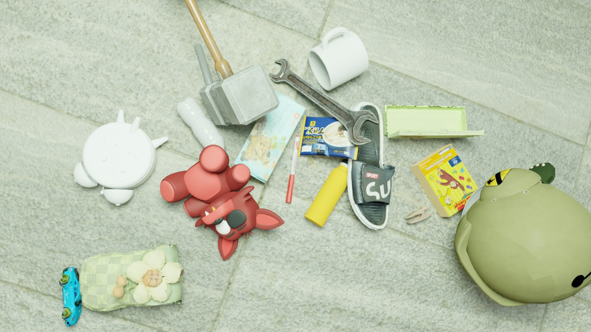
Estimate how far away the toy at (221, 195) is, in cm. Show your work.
Edges: (207, 146), (270, 229)
Physical size ≈ 19.6 cm
Size in pixels = √((270 - 207)² + (229 - 146)²) = 104 px
Focal length ≈ 420 px
Depth = focal length × physical size / size in pixels = 420 × 19.6 / 104 = 79.2 cm
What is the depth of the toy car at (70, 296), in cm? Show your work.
Edges: (69, 267), (72, 325)
Physical size ≈ 10.7 cm
Size in pixels = √((72 - 69)² + (325 - 267)²) = 58 px
Depth = focal length × physical size / size in pixels = 420 × 10.7 / 58 = 77.5 cm
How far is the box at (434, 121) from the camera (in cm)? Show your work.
Edges: (384, 130), (484, 130)
Physical size ≈ 20.9 cm
Size in pixels = 484 - 384 = 100 px
Depth = focal length × physical size / size in pixels = 420 × 20.9 / 100 = 87.8 cm
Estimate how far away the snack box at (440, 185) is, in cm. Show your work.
Edges: (429, 154), (462, 209)
Physical size ≈ 13.6 cm
Size in pixels = √((462 - 429)² + (209 - 154)²) = 64 px
Depth = focal length × physical size / size in pixels = 420 × 13.6 / 64 = 89.2 cm
